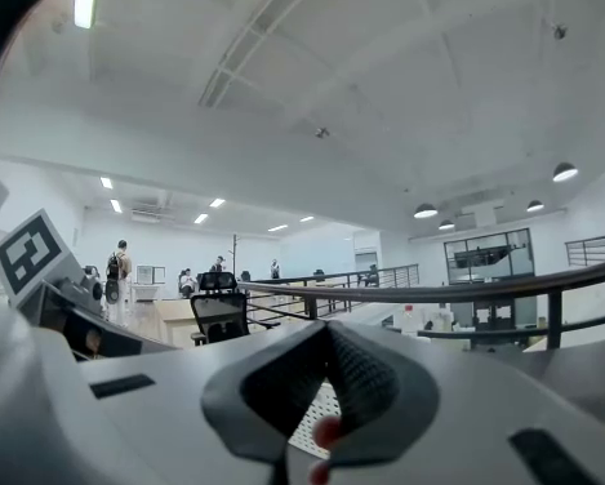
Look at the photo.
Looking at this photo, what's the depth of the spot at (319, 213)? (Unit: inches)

about 142.9 inches

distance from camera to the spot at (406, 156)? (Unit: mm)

about 3678 millimeters

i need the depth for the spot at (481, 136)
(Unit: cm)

about 263.5 centimeters

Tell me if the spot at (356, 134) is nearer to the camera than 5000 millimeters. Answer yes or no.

yes

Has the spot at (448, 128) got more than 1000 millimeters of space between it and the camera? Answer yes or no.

yes

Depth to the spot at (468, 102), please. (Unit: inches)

about 81.8 inches

